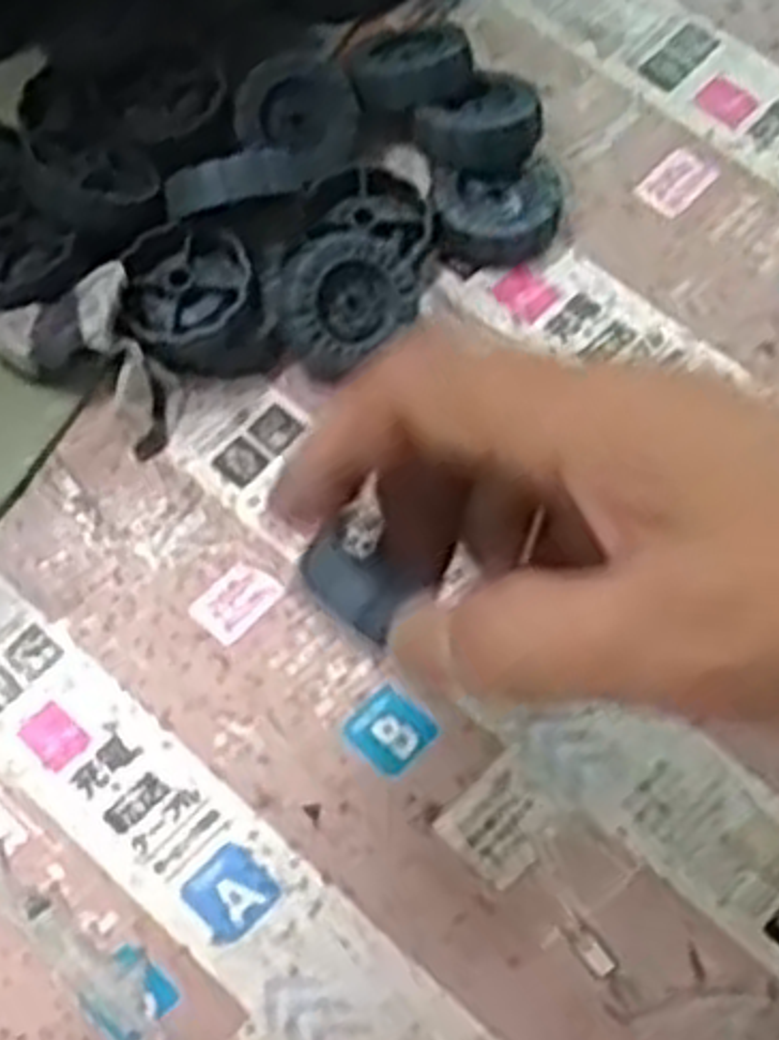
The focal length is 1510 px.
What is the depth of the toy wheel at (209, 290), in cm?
43.9
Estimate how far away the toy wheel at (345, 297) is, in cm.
43.2
